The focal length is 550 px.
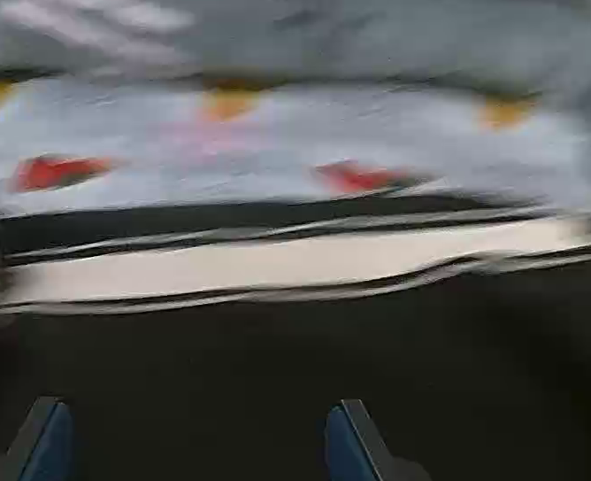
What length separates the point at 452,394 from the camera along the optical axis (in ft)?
0.755

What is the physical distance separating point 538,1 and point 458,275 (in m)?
0.277

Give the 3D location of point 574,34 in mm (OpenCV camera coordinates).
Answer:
(246, -175, 403)

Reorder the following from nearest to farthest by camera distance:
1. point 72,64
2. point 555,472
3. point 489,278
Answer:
point 555,472, point 489,278, point 72,64

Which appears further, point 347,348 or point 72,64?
point 72,64

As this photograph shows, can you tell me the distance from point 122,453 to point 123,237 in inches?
5.31

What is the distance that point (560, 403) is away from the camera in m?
0.226

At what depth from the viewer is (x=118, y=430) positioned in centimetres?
20.6

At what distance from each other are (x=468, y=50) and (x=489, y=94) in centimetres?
5.3

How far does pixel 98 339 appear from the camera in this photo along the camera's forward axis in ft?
0.793

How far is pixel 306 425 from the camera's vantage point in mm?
216

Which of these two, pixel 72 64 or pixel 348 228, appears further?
pixel 72 64

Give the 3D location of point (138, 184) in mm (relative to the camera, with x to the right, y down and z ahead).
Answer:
(-114, -42, 390)

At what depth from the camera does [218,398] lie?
0.223 m

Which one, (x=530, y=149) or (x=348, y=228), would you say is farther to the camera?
(x=530, y=149)

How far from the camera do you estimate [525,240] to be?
286mm

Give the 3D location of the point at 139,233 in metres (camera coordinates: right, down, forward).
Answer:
(-0.088, -0.004, 0.300)

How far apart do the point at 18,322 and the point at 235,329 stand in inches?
4.27

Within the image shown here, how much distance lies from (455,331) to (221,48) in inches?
11.95

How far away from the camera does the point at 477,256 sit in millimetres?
281

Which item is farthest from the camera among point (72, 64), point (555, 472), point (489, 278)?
point (72, 64)

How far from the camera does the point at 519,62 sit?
0.426 meters

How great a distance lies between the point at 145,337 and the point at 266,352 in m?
0.057
